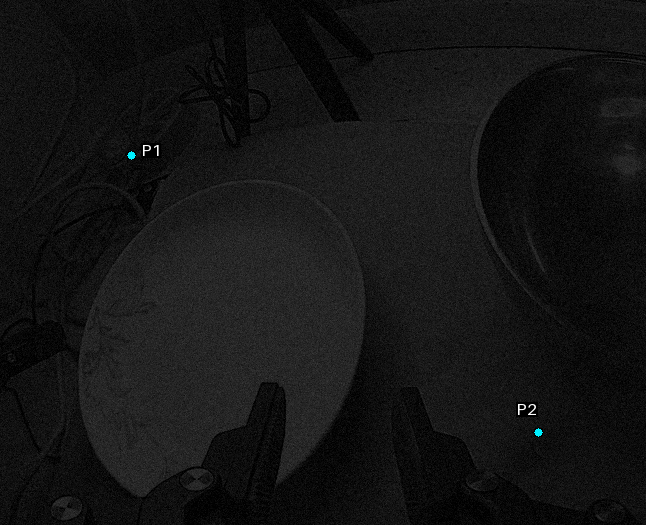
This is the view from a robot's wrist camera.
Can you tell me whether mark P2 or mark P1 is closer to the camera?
mark P2

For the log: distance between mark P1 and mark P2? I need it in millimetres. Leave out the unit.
378

